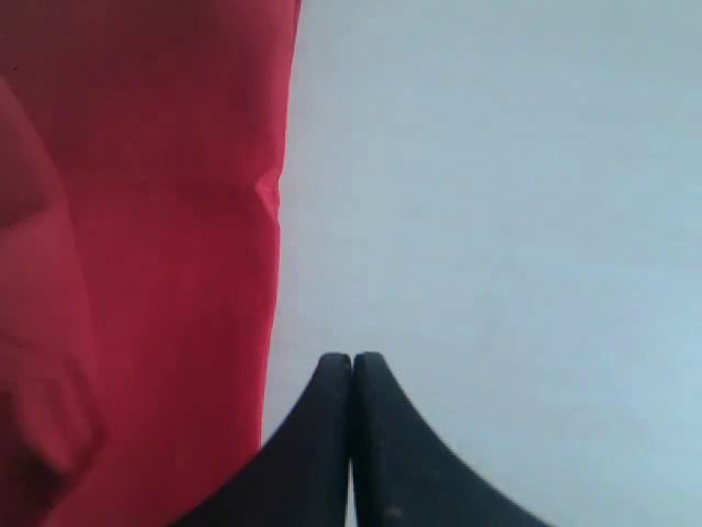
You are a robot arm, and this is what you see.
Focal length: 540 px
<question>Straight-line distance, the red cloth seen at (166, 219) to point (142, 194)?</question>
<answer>Looks like 1.5 centimeters.</answer>
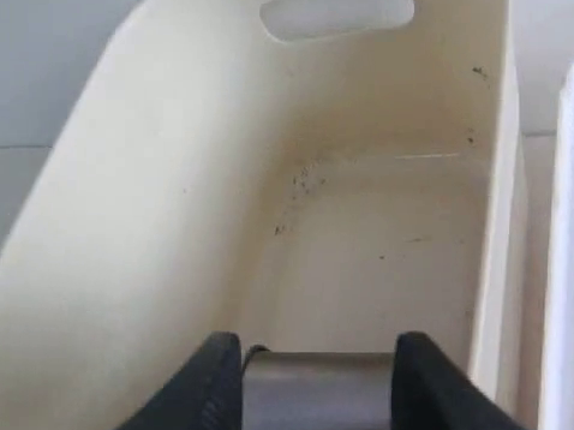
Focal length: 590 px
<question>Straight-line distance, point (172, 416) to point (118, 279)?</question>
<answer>Looks like 20.0 centimeters.</answer>
